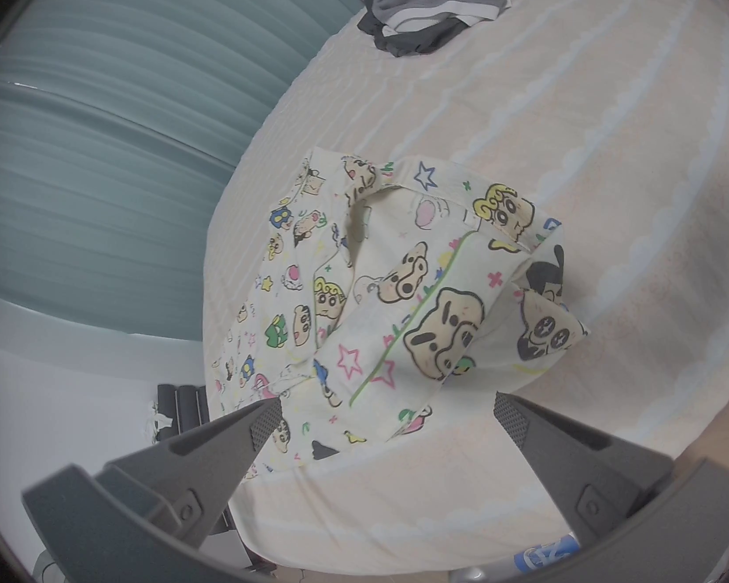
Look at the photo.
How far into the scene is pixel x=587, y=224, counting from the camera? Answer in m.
0.101 metres
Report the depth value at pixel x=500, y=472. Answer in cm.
10.6 centimetres
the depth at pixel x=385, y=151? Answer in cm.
24.2 centimetres
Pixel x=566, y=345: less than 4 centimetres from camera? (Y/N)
N
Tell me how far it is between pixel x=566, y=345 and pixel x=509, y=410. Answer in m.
0.049 metres
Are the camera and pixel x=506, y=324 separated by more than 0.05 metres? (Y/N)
Y
